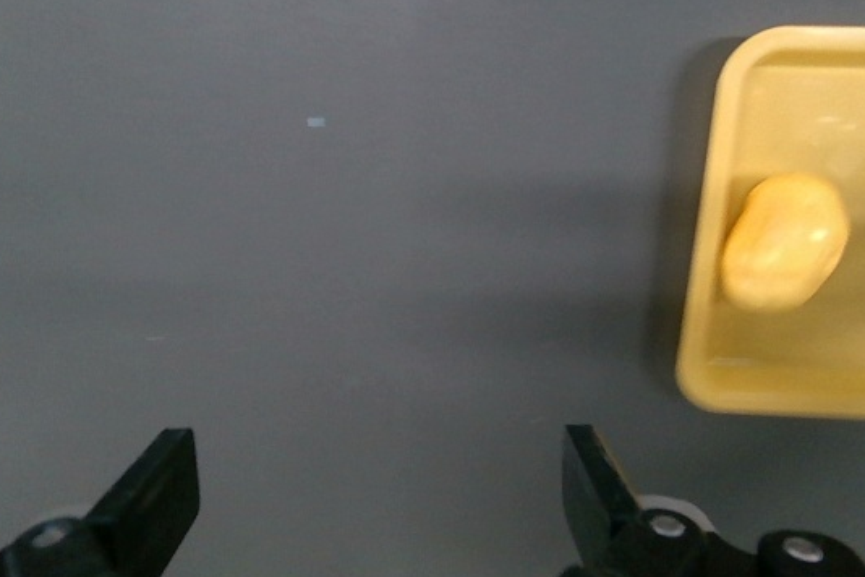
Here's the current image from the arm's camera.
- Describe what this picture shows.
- A gripper's two dark jaws are over a plain grey surface, with a yellow tray holding a smooth, rounded yellow object at the right edge.
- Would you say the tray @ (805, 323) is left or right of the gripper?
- Right
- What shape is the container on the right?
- Rectangular with rounded corners
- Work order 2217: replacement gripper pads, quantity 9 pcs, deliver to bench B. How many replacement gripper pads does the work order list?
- The work order lists 9 pcs.
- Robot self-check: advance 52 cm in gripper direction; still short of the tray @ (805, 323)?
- No
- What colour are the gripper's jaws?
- The gripper's jaws are black.
